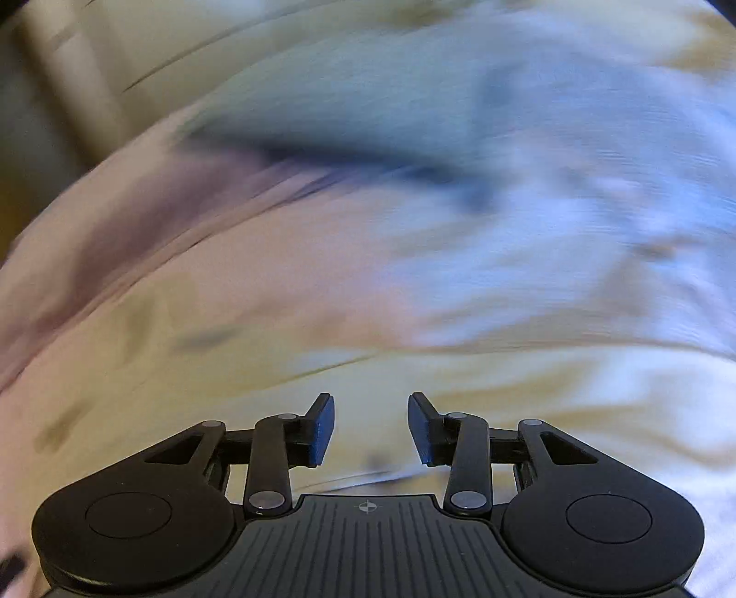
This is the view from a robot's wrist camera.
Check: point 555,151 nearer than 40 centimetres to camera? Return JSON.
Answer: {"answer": true}
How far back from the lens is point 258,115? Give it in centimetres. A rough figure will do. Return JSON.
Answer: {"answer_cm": 30}
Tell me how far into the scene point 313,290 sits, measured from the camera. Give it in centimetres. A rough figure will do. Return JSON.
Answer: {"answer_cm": 26}
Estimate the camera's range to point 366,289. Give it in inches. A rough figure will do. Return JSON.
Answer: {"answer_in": 10}
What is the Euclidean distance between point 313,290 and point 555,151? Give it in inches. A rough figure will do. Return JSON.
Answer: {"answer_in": 11}
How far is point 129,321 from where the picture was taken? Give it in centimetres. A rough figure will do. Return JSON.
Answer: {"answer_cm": 29}
